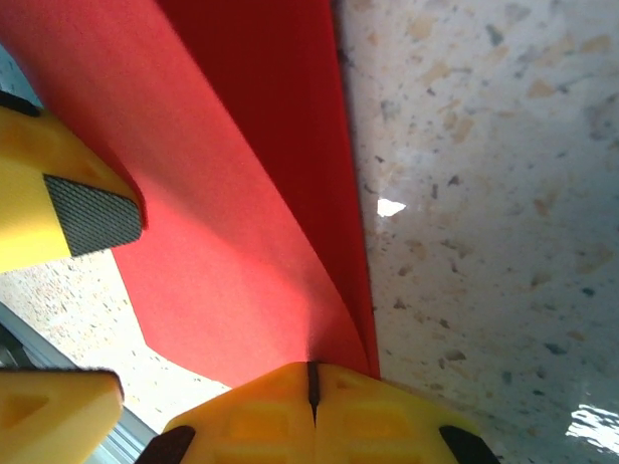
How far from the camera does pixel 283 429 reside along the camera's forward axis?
0.230 feet

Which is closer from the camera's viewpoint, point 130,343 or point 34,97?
point 34,97

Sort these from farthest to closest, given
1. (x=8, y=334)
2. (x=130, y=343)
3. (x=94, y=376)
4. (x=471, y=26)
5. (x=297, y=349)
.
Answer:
(x=8, y=334) > (x=130, y=343) > (x=297, y=349) > (x=94, y=376) > (x=471, y=26)

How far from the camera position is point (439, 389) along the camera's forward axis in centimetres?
7.2

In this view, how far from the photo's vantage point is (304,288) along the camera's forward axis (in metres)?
0.081

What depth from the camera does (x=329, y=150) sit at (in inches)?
2.42

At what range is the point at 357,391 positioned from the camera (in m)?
0.074

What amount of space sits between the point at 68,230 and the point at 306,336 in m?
0.068

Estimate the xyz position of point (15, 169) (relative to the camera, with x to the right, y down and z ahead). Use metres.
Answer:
(-0.066, -0.014, 0.088)

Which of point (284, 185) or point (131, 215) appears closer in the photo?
point (284, 185)

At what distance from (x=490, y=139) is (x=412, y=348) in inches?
1.59

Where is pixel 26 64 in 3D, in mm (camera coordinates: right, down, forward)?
(-74, -44, 103)

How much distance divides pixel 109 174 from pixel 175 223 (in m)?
0.023

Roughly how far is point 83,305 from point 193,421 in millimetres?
144

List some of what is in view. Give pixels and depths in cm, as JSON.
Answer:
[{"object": "darker strip", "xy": [320, 145], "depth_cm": 6.2}]

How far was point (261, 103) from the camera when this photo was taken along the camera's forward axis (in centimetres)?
6.5

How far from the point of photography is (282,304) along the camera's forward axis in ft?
0.287

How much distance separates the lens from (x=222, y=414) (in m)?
0.067
